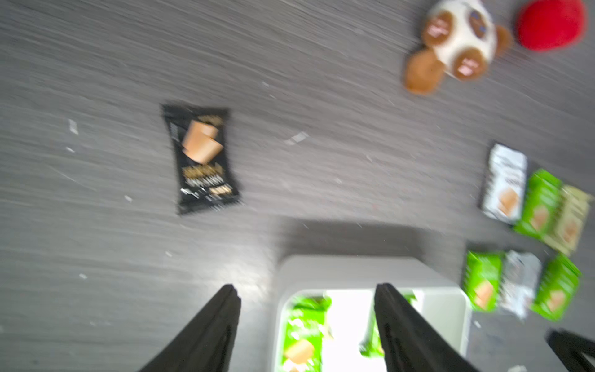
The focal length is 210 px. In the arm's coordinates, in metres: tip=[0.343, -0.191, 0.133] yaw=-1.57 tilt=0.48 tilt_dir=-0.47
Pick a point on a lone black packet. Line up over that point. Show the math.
Lone black packet: at (200, 157)
Spot straight below the gripper: (273, 228)
Error right in the image ≈ -0.063 m
Error up in the image ≈ 0.066 m
Image right, in the arm's axes = (cos(yaw), sin(yaw)) = (cos(-1.57), sin(-1.57)) = (0.001, -1.000)
Image up, in the arm's axes = (-sin(yaw), cos(yaw)) = (1.000, 0.001)
Move = error right × image right + error up × image up = -0.063 × (0.001, -1.000) + 0.066 × (1.000, 0.001) = (0.066, 0.063) m
New position = tip + move = (0.343, -0.191) + (0.066, 0.063) = (0.409, -0.128) m
Length of the move = √(0.066² + 0.063²) = 0.091 m
Lined up before moving (within 0.02 m)? 0.091 ≥ 0.02, so no
